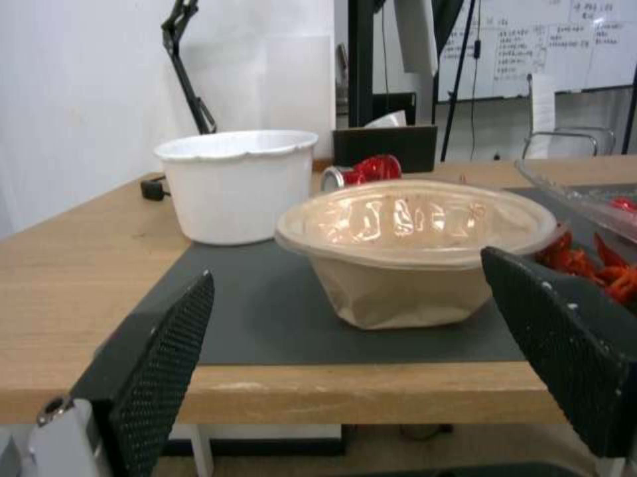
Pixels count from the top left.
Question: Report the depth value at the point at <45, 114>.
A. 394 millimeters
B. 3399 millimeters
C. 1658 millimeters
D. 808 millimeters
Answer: D

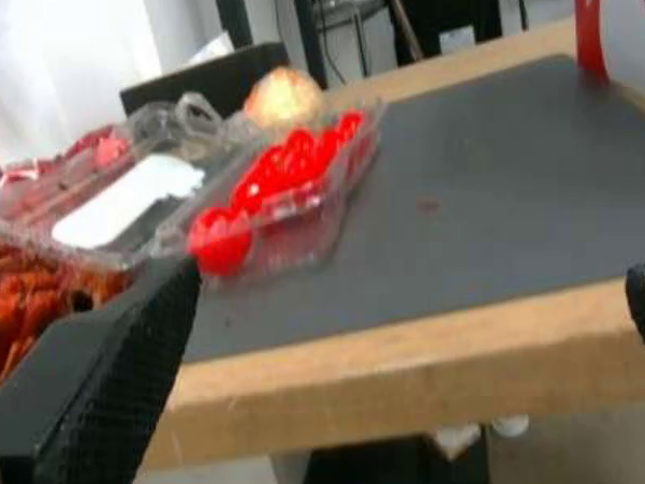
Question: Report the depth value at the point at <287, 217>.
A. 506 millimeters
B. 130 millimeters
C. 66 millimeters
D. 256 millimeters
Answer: D

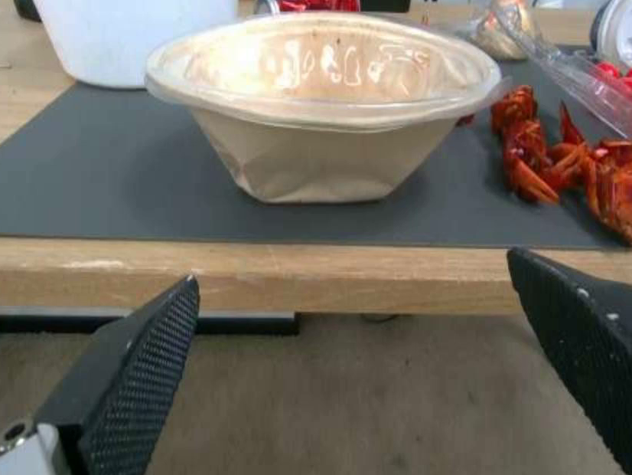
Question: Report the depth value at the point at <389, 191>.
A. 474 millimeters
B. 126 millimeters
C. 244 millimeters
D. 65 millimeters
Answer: C

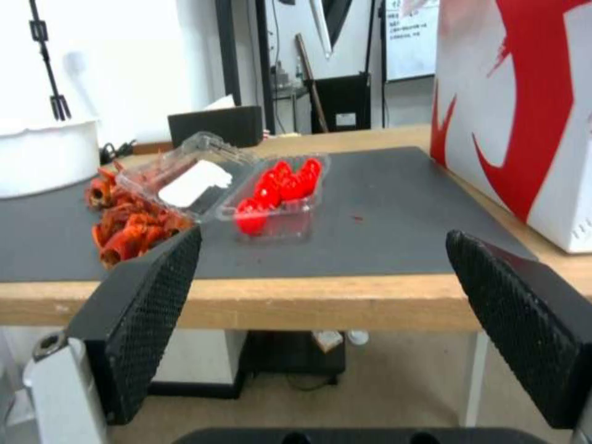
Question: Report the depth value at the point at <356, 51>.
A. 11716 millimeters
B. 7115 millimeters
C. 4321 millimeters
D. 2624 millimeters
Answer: D

